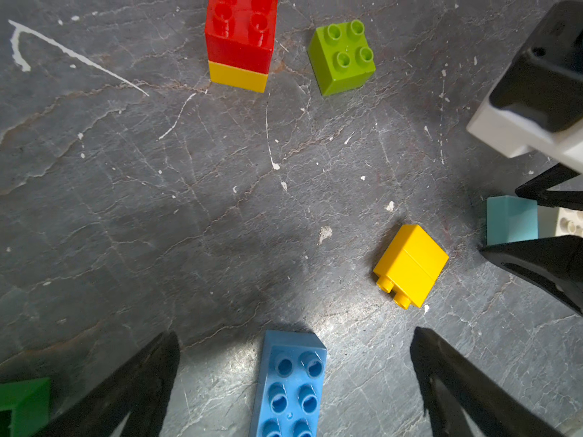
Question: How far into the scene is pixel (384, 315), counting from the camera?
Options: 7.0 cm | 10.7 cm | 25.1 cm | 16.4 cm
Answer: 16.4 cm

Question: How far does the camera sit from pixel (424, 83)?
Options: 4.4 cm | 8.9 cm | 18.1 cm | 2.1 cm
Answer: 18.1 cm

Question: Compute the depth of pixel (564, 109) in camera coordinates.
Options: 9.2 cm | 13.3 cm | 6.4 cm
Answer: 9.2 cm

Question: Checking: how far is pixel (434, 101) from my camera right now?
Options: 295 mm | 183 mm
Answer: 183 mm

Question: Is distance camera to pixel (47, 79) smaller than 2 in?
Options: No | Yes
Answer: No

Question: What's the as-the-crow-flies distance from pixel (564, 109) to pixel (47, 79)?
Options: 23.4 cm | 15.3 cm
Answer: 23.4 cm

